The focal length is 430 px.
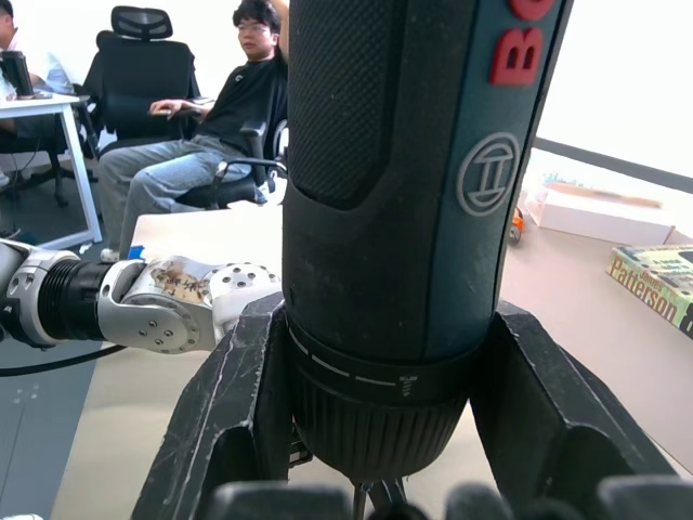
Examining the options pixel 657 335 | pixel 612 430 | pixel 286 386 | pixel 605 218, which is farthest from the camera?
pixel 605 218

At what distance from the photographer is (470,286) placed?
6.3cm

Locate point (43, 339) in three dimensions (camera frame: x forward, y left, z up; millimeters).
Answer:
(289, 205, -54)

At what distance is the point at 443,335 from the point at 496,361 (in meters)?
0.016

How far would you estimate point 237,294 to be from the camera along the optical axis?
0.269 metres

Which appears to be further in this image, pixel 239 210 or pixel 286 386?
pixel 239 210

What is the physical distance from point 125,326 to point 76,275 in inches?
1.93

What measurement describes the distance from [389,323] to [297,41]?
0.043 metres

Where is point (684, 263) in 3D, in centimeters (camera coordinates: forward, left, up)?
(47.9, -38.8, -0.3)

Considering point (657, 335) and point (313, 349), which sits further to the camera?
point (657, 335)

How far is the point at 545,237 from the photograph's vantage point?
62.0 centimetres

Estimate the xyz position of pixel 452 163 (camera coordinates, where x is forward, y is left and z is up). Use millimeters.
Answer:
(54, -14, 12)

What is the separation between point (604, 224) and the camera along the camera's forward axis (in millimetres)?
607

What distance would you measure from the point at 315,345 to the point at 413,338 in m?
0.016

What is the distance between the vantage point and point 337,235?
60 millimetres

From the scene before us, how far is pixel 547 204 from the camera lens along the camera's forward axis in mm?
636

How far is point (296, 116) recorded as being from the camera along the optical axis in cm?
6.2

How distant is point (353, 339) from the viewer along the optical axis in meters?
0.065

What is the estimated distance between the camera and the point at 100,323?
280 millimetres

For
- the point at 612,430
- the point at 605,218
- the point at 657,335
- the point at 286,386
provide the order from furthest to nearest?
the point at 605,218 → the point at 657,335 → the point at 286,386 → the point at 612,430

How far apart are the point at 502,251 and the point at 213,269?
0.261 meters

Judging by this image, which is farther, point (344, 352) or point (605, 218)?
point (605, 218)

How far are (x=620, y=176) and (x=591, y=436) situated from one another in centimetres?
100.9
